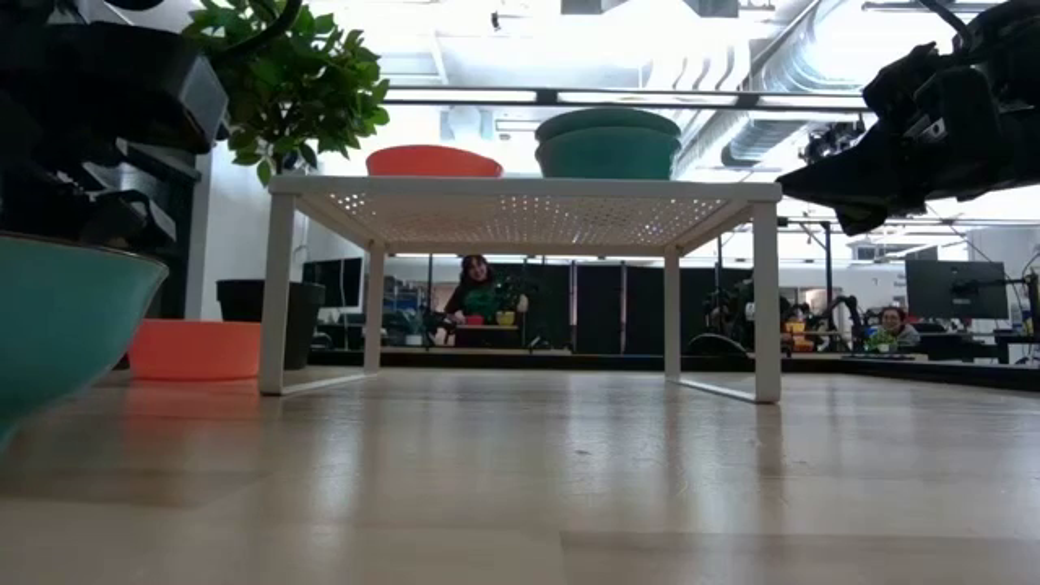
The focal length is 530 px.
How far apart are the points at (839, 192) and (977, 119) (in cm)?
9.3
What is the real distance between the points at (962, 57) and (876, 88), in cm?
5.9
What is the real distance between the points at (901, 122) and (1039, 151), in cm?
8.6
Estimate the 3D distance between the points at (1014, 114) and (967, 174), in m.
0.052
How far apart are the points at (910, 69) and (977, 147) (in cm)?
11.2
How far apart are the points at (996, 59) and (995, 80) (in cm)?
1.5
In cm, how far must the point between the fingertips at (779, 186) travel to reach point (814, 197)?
2.8
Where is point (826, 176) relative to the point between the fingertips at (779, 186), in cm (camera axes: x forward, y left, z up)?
-1.8, -2.7, 0.4
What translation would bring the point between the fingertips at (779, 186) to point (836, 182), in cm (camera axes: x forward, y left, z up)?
-2.2, -3.2, -0.2
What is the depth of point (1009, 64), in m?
0.382
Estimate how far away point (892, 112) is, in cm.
41.9
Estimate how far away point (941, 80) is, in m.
0.321
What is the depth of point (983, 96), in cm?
31.5
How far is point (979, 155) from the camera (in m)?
0.314
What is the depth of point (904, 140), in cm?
37.2
